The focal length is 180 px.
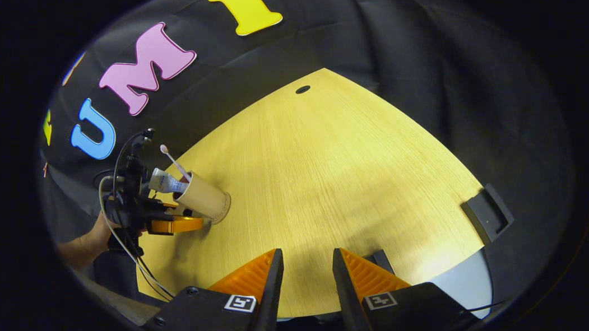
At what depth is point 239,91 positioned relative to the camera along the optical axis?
2.032 ft

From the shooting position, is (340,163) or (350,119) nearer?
(340,163)

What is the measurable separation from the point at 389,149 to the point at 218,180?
1.386 ft

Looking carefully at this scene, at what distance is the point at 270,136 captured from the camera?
0.457 metres

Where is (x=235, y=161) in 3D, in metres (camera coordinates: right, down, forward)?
(-0.161, -0.013, 0.473)

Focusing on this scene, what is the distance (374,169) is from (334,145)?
0.100 metres

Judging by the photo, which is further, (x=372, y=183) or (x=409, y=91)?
(x=409, y=91)

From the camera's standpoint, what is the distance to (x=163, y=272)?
352 millimetres

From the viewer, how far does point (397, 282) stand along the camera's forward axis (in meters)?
0.072

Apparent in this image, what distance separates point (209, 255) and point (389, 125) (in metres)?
0.468

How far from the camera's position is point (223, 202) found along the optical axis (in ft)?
1.229

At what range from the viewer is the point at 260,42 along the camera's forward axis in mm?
469

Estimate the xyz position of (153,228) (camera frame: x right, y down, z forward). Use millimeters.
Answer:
(-244, 117, 219)

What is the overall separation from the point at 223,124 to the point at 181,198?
0.498m

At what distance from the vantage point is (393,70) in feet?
1.487

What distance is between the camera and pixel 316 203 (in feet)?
0.885

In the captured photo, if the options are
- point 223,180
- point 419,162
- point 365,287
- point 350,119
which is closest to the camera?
point 365,287
